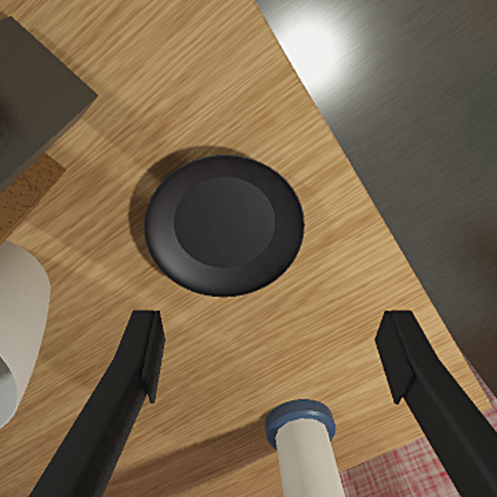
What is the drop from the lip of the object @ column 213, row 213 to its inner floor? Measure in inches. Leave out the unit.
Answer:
0.6
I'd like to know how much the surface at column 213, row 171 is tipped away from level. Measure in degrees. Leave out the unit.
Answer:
21
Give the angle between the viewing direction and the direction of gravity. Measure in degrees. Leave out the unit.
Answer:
31
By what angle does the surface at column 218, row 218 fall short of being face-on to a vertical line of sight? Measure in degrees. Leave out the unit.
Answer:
0
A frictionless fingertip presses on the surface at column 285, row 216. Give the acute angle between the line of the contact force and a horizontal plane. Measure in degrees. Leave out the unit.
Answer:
66
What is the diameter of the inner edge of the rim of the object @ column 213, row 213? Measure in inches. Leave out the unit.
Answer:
5.6
